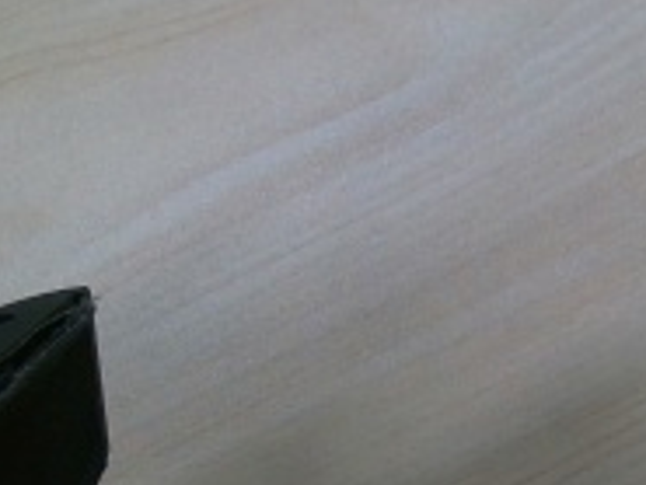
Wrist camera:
Estimate how far from the lens the surface at column 298, row 239 is. No need to be exact.
0.13 m.
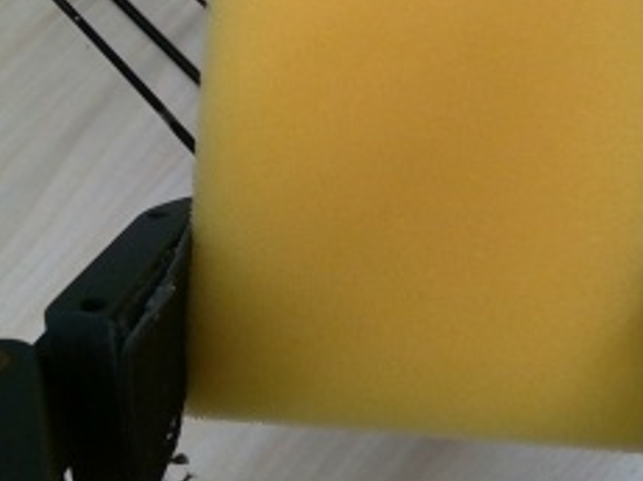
Estimate how far from the lens the surface at column 179, row 329 is. No need to be exact.
0.08 m.
